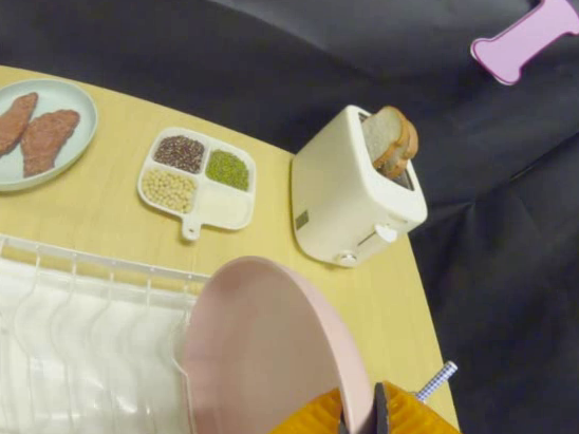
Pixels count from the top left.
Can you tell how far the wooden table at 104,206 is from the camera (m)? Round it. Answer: 0.37m.
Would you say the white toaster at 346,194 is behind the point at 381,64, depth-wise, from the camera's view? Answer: No.
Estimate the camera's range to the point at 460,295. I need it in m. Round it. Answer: 0.83m.
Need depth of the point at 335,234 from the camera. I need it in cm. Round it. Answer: 44cm.
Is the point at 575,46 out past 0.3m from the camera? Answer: Yes.
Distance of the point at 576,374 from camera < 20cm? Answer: No.
